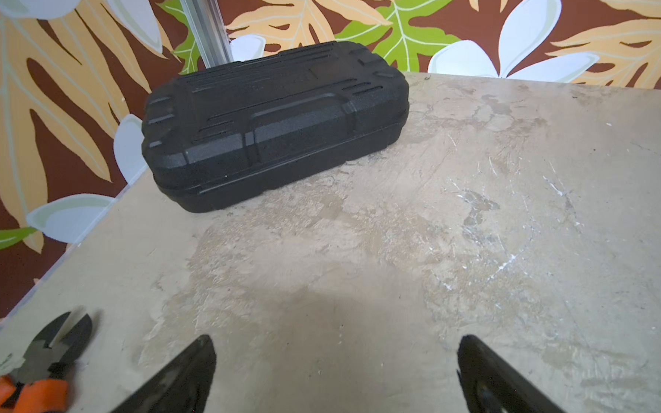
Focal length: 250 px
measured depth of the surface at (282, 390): 15.5cm
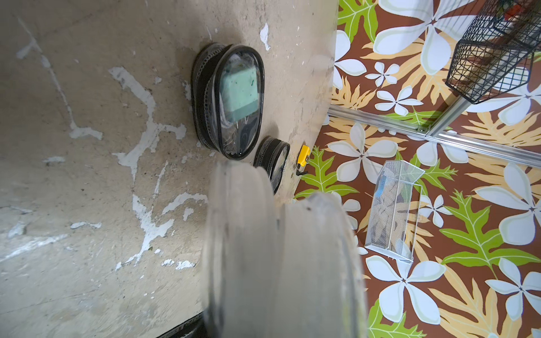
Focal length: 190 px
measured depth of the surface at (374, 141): 78.3cm
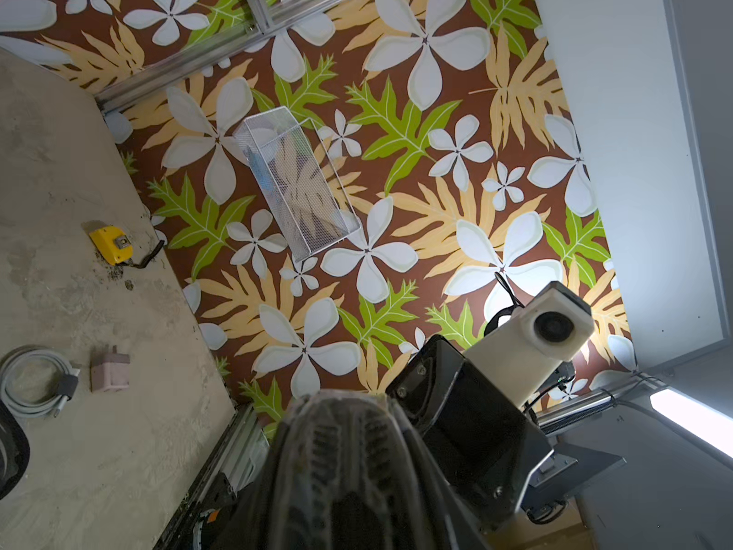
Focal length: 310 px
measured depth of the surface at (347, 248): 72.2cm
